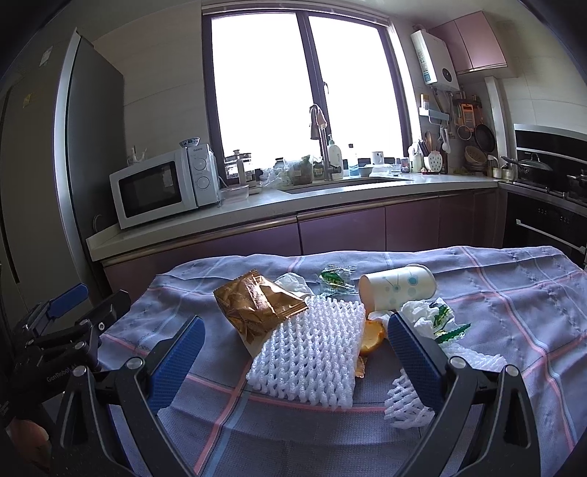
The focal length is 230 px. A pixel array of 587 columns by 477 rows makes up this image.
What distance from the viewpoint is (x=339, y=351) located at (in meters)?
0.16

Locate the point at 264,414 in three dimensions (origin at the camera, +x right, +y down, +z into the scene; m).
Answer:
(-0.026, 0.139, 0.159)

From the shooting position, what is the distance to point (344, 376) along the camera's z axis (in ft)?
0.46

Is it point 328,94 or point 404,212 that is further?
point 328,94

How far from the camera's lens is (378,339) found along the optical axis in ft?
0.64

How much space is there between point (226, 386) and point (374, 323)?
16.2cm

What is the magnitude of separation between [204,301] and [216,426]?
0.694 feet

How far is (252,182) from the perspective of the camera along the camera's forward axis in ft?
3.62

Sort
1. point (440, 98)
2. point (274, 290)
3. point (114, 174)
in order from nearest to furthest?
point (274, 290) < point (114, 174) < point (440, 98)

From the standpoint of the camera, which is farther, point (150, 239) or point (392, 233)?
point (392, 233)

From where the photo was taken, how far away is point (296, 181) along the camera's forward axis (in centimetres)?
115.5

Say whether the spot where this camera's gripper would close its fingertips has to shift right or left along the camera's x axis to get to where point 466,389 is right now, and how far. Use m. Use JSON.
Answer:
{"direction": "right", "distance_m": 0.054}

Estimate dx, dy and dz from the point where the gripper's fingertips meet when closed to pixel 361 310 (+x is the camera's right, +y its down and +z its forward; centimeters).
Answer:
(6.2, 1.6, 7.4)

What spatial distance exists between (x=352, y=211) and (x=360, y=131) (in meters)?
0.98

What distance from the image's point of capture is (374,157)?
1.28m

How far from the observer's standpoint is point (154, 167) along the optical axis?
69.8 cm

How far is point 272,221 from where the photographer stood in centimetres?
69.6

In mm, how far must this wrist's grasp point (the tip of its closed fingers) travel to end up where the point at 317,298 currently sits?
94

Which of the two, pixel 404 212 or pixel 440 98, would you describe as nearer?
pixel 404 212

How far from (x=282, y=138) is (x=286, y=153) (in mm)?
169

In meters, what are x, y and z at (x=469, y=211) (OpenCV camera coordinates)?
(0.964, -0.236, 0.952)

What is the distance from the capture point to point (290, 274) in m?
0.35

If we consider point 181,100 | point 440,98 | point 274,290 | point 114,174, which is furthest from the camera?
point 440,98

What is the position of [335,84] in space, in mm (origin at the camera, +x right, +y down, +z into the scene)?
(275, -1169, 1207)

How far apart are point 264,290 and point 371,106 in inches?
65.77

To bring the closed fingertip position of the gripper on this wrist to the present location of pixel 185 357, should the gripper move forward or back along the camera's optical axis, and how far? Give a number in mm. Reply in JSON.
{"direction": "back", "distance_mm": 43}

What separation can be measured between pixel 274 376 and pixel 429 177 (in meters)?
1.36
